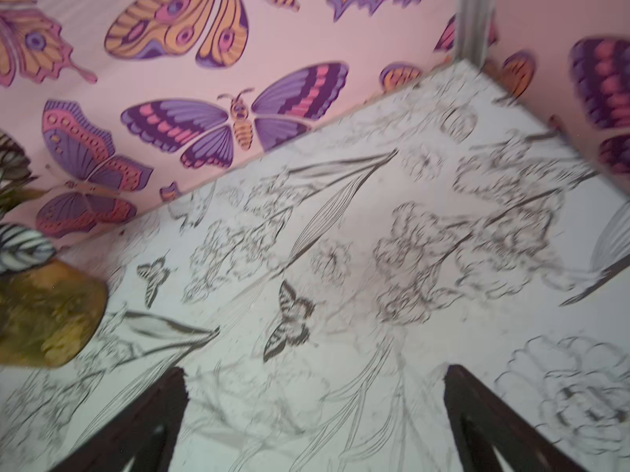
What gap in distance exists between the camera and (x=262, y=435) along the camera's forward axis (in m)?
0.270

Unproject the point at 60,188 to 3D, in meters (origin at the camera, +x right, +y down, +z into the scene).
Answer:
(-0.483, -0.085, 0.498)

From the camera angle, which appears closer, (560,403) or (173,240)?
(560,403)

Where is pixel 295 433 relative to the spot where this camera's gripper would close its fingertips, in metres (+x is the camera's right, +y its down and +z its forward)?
(-0.020, 0.130, 0.165)

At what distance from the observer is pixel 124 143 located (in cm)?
46.1

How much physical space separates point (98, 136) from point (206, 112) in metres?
0.185

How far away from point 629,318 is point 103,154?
707mm

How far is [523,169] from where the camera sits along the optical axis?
0.306 metres

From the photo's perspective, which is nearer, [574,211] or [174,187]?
[574,211]

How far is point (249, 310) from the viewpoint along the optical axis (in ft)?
1.129

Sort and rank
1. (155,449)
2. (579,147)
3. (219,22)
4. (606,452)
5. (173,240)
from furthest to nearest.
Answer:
(173,240) → (219,22) → (579,147) → (606,452) → (155,449)

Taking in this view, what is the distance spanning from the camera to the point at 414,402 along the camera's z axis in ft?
0.788

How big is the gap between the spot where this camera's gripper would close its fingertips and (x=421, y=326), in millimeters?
204

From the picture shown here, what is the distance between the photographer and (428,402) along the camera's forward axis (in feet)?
0.776

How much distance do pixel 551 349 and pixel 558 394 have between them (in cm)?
3.1

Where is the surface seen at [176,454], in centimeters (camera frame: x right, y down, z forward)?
(-15.1, 22.1, 29.1)

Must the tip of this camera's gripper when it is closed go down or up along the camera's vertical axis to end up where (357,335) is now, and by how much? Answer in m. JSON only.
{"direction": "down", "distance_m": 0.049}

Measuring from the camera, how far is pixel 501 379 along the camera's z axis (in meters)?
0.227

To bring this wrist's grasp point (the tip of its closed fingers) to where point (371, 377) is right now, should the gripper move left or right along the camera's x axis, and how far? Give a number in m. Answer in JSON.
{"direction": "right", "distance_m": 0.054}

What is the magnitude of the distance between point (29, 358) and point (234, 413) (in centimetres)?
33.1

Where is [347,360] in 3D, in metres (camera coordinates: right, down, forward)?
(0.034, 0.119, 0.276)

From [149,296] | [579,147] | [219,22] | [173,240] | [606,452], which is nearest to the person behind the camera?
[606,452]

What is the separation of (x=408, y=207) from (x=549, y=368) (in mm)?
194

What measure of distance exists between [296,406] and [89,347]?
0.359 metres

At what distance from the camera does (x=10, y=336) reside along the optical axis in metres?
0.347

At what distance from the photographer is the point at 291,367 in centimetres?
29.2

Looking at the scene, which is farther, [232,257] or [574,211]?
[232,257]
